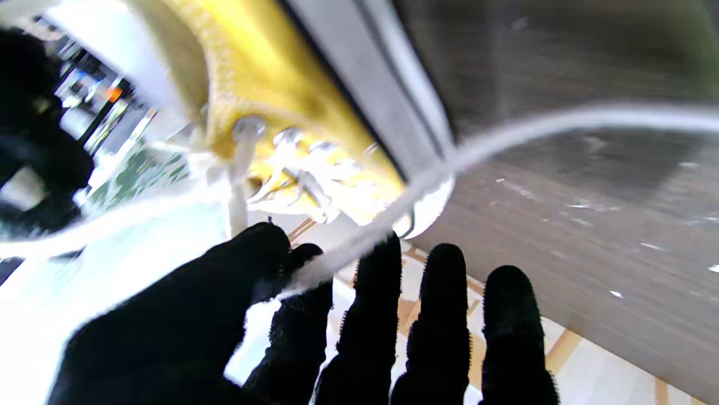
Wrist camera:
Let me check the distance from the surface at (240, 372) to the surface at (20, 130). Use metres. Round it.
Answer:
0.45
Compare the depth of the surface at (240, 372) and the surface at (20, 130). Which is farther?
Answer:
surface at (240, 372)
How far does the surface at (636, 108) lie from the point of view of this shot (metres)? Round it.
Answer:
0.09
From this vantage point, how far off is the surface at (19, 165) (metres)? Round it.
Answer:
0.11
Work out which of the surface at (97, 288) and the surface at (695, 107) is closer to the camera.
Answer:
surface at (695, 107)
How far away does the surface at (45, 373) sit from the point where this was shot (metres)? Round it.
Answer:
0.58
